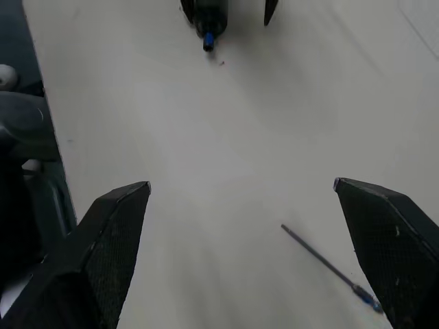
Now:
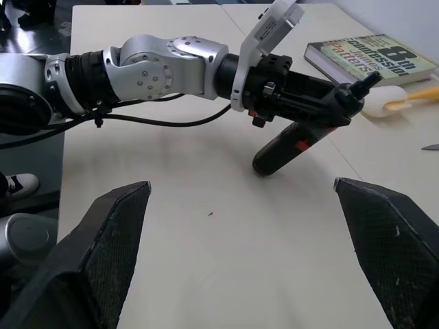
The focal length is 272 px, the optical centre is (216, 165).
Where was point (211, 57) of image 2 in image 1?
out of view
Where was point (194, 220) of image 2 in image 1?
[204, 72]
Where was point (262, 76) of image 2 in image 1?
out of view
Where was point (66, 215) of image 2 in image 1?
[53, 78]
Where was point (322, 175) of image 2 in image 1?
[352, 11]
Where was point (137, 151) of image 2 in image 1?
out of view
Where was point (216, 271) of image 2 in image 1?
[235, 124]
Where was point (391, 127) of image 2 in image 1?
out of view
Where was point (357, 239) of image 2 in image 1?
on the gripper
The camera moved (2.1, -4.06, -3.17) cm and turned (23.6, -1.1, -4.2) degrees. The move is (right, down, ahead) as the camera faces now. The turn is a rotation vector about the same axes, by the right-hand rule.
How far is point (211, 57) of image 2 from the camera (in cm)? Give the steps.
Match in image 1: out of view, so can't triangulate
Depth by eye: about 26.7 cm
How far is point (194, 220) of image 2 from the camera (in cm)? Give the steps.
Match in image 1: (204, 72)
Lens distortion: small
Without the rotation = (204, 72) rotated by (-23.6, 1.1, 4.2) degrees = (212, 187)
Disparity in y = 187 - 220 = -33 px
Pixels from centre = 187 - 165 = 22 px
Depth = (focal length * move down - pixels from centre * move ahead) / disparity = (272 * (-4.06) - 22 * (-3.17)) / (-33) = (-1104.32 - (-69.74)) / (-33) = -1034.58 / (-33) = 31.4 cm
